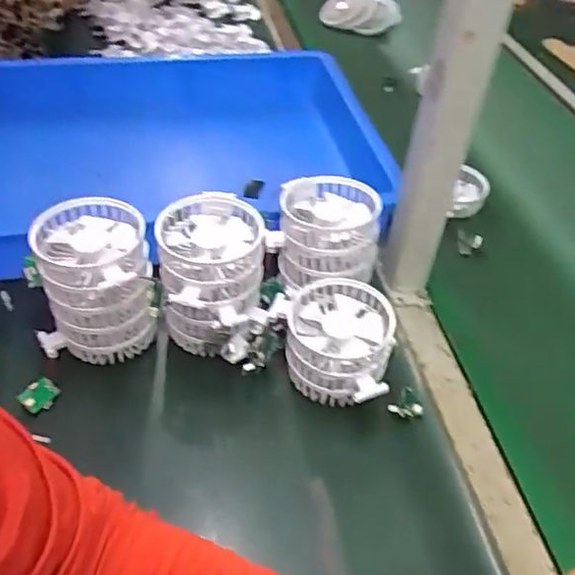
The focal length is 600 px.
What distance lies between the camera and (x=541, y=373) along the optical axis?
617 mm

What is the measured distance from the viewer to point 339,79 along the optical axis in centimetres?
82.4

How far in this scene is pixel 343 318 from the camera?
0.537m

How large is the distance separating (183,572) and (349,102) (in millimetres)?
630

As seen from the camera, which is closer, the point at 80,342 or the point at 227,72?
the point at 80,342

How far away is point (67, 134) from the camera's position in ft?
2.722

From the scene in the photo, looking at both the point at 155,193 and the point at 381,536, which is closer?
the point at 381,536

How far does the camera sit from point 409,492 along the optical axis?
0.496 meters

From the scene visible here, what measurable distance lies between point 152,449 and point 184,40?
2.534ft

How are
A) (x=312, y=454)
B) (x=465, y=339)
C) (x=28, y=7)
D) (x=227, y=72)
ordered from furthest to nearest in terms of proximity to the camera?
1. (x=28, y=7)
2. (x=227, y=72)
3. (x=465, y=339)
4. (x=312, y=454)

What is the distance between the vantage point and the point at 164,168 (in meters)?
0.835

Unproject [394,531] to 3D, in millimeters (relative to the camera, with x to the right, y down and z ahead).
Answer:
(85, 192, 476)

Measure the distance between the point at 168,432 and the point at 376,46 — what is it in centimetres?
91.7

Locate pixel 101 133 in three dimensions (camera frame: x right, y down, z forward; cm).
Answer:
(-25.4, -21.0, 82.6)

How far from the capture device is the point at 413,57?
46.54 inches

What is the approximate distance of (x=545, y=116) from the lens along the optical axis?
102.3cm

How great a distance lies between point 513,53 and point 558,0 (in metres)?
0.460

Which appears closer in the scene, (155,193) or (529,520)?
(529,520)

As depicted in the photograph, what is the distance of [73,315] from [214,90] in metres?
0.439

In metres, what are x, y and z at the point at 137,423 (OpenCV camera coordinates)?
(-0.133, 0.121, 0.537)

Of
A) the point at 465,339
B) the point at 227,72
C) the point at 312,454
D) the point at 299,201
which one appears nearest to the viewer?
the point at 312,454

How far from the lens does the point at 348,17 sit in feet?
3.777

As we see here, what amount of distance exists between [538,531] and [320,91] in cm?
60.4
